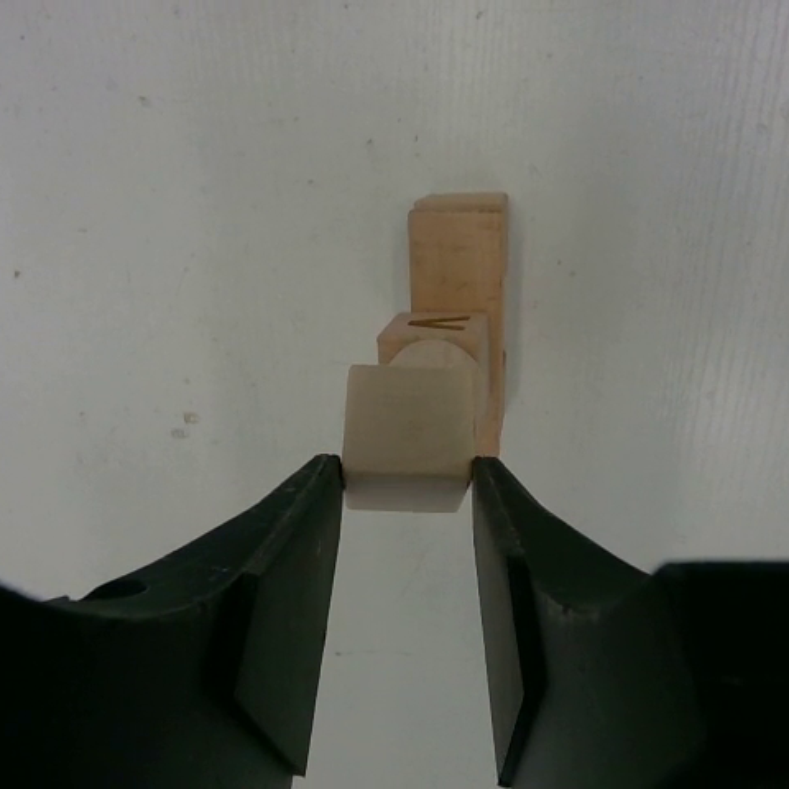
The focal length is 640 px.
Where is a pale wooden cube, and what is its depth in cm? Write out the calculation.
Pixel: (410, 452)
Edges: (408, 367), (408, 510)
Apparent size = 510 − 367 = 143 px
True size ≈ 3.5 cm
Distance from the camera = focal length × true size ÷ apparent size = 640 × 3.5 ÷ 143 = 15.7 cm
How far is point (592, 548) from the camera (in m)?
0.092
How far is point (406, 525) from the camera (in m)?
0.291
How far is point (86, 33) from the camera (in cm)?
23.5
